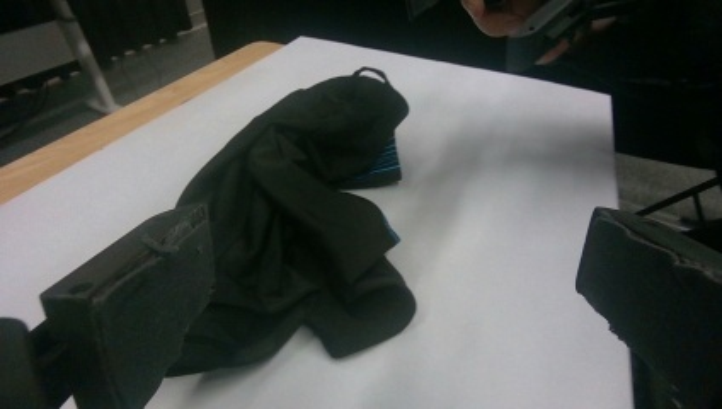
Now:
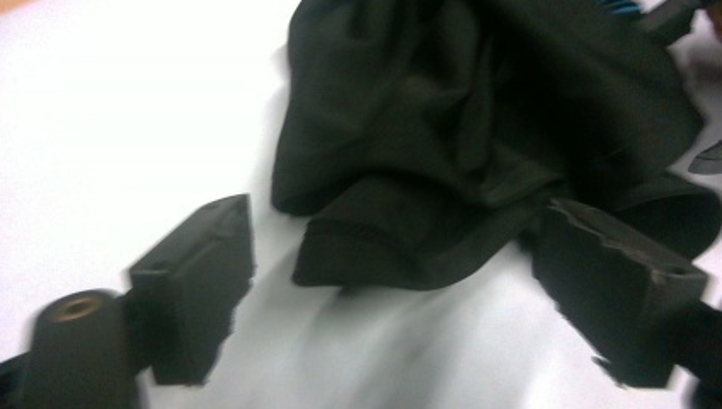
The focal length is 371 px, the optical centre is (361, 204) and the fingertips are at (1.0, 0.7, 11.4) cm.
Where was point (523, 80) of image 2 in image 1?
[298, 236]
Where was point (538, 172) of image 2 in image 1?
[304, 287]
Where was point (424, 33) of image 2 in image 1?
[244, 217]
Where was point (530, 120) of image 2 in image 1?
[306, 255]
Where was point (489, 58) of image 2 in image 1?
[278, 227]
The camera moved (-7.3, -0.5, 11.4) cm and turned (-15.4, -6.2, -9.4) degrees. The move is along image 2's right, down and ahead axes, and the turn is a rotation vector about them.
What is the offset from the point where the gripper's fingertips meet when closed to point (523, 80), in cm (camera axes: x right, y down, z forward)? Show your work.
Match in image 1: (298, 236)
Lens distortion: small
Without the rotation = (298, 236) rotated by (15.4, 6.2, 9.4) degrees = (342, 128)
Shift in x = 342 - 523 = -181 px
Pixels from centre = 342 - 361 = -19 px
Depth = (focal length * move right - pixels from centre * move ahead) / shift = (371 * (-7.3) - (-19) * 11.4) / (-181) = (-2708.3 - (-216.6)) / (-181) = -2491.7 / (-181) = 13.8 cm
Right of the camera = (x - centre x) * depth / focal length = (523 - 361) * 13.8 / 371 = 6.0 cm
Down from the camera = (y - centre y) * depth / focal length = (80 - 204) * 13.8 / 371 = -4.6 cm
From the fingertips = (right, down, depth) - fingertips = (6.0, -4.6, 13.8) - (1.0, 0.7, 11.4) = (5.0, -5.3, 2.4) cm
If I closed now, would that point be between the fingertips? no
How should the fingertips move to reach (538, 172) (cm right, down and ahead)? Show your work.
Match in image 1: (304, 287)
Lens distortion: small
Without the rotation = (304, 287) rotated by (15.4, 6.2, 9.4) degrees = (341, 179)
Shift in x = 341 - 538 = -197 px
Pixels from centre = 341 - 361 = -20 px
Depth = (focal length * move right - pixels from centre * move ahead) / shift = (371 * (-7.3) - (-20) * 11.4) / (-197) = (-2708.3 - (-228)) / (-197) = -2480.3 / (-197) = 12.6 cm
Right of the camera = (x - centre x) * depth / focal length = (538 - 361) * 12.6 / 371 = 6.0 cm
Down from the camera = (y - centre y) * depth / focal length = (172 - 204) * 12.6 / 371 = -1.1 cm
From the fingertips = (right, down, depth) - fingertips = (6.0, -1.1, 12.6) - (1.0, 0.7, 11.4) = (5.0, -1.8, 1.2) cm
If I closed now, would that point be between the fingertips? no
